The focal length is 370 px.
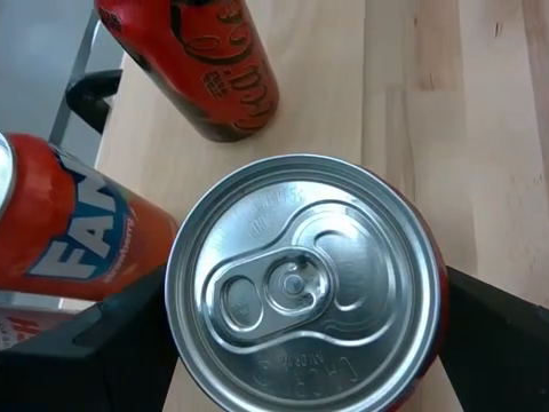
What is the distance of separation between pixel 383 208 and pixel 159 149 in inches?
8.85

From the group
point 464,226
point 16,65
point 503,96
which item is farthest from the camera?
point 16,65

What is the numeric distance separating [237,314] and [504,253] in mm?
218

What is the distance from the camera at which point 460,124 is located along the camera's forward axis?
26.8 cm

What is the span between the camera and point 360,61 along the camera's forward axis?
25.4 centimetres

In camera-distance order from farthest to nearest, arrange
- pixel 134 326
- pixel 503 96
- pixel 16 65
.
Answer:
pixel 16 65, pixel 503 96, pixel 134 326

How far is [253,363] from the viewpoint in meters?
0.075

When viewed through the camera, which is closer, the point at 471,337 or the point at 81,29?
the point at 471,337

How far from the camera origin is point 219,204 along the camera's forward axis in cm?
8.5

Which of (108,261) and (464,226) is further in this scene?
(464,226)

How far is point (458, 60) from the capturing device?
0.935 ft

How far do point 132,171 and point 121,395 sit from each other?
22.8 cm

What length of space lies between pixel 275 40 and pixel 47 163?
0.194m

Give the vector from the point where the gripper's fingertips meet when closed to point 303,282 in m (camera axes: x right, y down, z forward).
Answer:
(-0.003, -0.004, -0.033)

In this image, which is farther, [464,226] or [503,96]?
[503,96]

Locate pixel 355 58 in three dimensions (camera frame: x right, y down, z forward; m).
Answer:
(0.055, -0.101, 0.255)

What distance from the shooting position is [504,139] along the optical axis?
0.256 m

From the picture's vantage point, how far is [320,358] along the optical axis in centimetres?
7.3

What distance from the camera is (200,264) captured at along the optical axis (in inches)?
3.26

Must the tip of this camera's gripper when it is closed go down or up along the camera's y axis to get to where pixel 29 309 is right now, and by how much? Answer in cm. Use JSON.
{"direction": "down", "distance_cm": 2.7}

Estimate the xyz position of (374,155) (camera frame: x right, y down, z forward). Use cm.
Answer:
(7.4, -3.8, 27.6)

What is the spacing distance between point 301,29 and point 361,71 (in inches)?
2.43

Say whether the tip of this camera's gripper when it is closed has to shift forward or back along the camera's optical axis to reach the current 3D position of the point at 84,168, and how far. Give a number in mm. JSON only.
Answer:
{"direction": "forward", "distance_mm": 52}

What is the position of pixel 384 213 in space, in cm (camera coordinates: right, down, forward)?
(2.3, 0.2, 7.8)

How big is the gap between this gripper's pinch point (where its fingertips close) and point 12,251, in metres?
0.107

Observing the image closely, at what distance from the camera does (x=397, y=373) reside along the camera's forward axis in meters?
0.070

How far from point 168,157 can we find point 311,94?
0.110m
